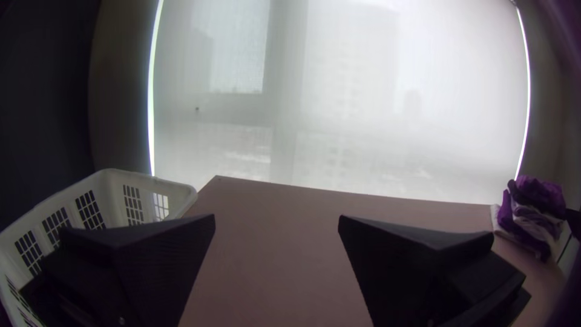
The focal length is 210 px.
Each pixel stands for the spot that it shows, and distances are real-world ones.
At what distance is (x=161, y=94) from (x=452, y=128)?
114.2 centimetres

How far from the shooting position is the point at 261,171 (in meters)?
0.728

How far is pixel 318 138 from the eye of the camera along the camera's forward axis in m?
0.671

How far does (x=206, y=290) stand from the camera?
9.42 inches

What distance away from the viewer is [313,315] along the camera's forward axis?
215 mm

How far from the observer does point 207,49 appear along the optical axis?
2.056ft

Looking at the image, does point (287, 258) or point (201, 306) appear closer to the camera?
point (201, 306)

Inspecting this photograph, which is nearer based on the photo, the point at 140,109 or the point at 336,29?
the point at 336,29

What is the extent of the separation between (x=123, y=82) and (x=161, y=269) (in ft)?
3.294

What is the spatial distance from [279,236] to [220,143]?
45.2 cm

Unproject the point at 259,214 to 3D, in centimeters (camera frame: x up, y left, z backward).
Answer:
(-10.2, 3.4, -44.4)

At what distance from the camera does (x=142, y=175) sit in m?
0.516

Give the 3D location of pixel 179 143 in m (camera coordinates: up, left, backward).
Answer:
(0.094, 0.372, -0.743)

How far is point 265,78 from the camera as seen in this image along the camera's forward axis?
63.5cm

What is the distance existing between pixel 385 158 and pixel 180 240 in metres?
0.723

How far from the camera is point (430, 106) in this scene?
0.580m

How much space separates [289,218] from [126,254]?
0.406m

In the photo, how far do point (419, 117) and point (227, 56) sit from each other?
0.704 m

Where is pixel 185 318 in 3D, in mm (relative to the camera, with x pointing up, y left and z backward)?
(-184, 110, -188)

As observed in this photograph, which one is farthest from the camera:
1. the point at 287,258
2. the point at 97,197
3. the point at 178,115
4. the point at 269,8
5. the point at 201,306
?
the point at 178,115

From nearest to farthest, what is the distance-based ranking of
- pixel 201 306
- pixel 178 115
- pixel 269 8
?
pixel 201 306, pixel 269 8, pixel 178 115

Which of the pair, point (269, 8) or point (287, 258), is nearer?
point (287, 258)

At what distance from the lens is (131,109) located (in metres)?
0.733
